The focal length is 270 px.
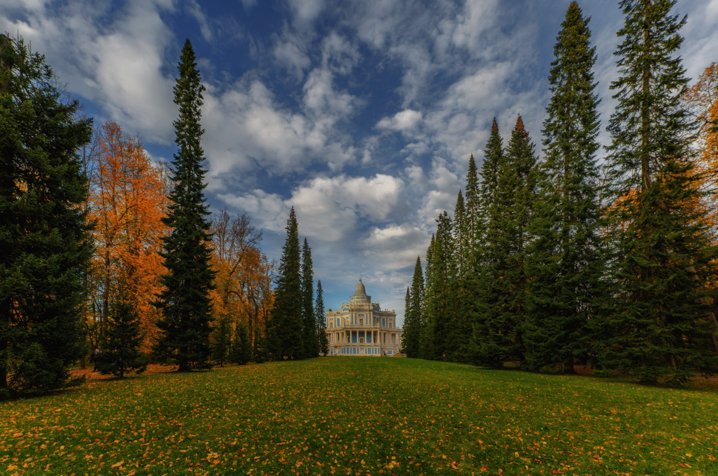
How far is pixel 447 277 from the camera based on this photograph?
3656 centimetres

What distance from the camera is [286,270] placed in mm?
38031

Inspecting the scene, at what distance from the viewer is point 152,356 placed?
1973cm

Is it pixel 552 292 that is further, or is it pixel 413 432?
pixel 552 292

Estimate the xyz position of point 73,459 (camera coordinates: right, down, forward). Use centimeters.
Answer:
(-561, 436, 527)

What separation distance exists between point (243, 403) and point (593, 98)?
88.4 ft

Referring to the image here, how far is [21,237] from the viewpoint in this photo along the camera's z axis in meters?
9.87

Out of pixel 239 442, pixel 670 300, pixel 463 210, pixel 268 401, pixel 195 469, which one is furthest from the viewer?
pixel 463 210

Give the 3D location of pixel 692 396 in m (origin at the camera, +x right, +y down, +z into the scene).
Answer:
(12.72, 6.03, 10.20)

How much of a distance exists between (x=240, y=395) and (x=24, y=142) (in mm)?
13009

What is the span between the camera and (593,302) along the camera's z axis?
15.4 metres

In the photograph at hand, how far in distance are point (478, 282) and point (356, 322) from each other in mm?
51938

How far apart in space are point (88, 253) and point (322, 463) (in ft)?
41.7

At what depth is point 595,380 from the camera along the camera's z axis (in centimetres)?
1455

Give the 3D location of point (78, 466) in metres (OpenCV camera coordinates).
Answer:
(-5.30, 4.33, 5.06)

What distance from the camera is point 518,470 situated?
5.43 m

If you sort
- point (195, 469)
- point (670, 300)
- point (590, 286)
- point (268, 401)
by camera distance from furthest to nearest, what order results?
point (590, 286) > point (670, 300) > point (268, 401) > point (195, 469)

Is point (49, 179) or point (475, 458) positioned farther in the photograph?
point (49, 179)

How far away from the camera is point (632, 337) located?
13.0 m

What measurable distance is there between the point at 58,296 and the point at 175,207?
9863 millimetres

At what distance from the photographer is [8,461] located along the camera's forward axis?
16.5 ft

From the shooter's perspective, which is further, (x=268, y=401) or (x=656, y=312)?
(x=656, y=312)

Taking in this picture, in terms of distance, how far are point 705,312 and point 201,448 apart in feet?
66.4
